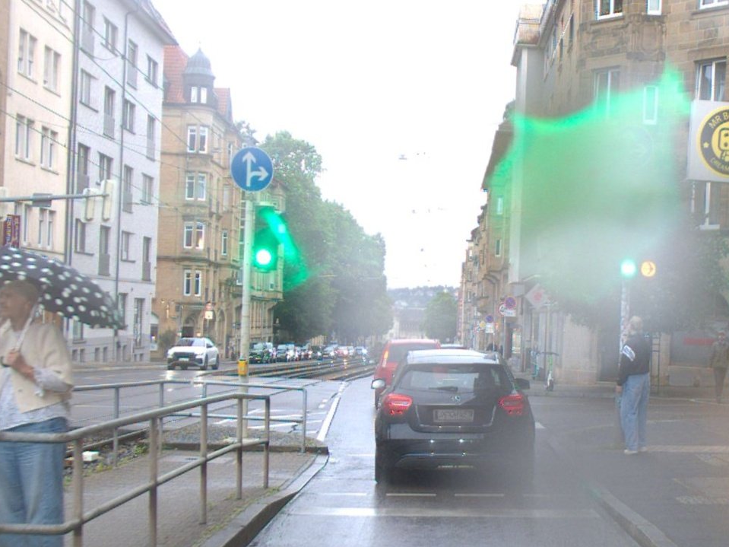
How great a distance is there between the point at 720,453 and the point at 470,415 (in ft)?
14.2

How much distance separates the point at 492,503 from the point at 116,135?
59846 mm

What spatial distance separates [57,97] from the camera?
59648mm

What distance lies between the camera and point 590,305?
36.5 meters

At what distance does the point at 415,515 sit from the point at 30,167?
158 feet

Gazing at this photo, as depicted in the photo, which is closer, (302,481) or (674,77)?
(302,481)

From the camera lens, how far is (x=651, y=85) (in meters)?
41.8

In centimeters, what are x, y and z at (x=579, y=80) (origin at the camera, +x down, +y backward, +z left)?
(-661, -4391, -771)

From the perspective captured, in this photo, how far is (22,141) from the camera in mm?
55561

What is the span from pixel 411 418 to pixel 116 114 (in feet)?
194

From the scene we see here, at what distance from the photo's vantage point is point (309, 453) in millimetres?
16433

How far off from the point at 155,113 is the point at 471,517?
7014 centimetres

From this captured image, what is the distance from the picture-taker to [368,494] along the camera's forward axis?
12674mm

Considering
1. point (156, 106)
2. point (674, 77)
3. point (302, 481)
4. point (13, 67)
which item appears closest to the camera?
point (302, 481)

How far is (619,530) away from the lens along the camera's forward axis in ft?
32.8

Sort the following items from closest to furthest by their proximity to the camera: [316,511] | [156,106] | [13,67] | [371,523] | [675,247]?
[371,523]
[316,511]
[675,247]
[13,67]
[156,106]

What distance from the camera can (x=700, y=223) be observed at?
3761cm

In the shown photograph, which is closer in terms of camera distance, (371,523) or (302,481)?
(371,523)

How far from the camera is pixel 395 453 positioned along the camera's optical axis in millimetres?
12704

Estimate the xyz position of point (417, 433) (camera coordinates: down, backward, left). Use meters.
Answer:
(1.59, -12.79, -0.56)

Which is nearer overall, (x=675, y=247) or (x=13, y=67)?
(x=675, y=247)

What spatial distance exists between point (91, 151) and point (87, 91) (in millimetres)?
2864

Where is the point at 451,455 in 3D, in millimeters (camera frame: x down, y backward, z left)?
(1800, -12670, -902)
